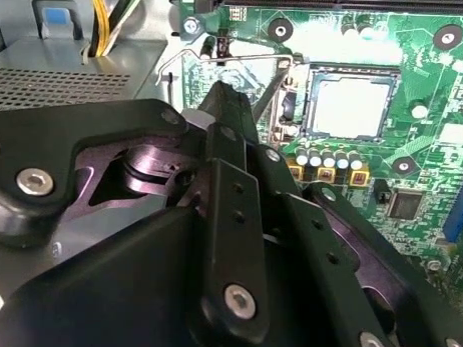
Q1. Does the cpu at [349, 108] surpass 0.6 inches in width?
A1. yes

Q2. How far away does the cpu at [349, 108] sit from the point where this was shot? In inches, please. Leave out the unit.
A2. 7.9

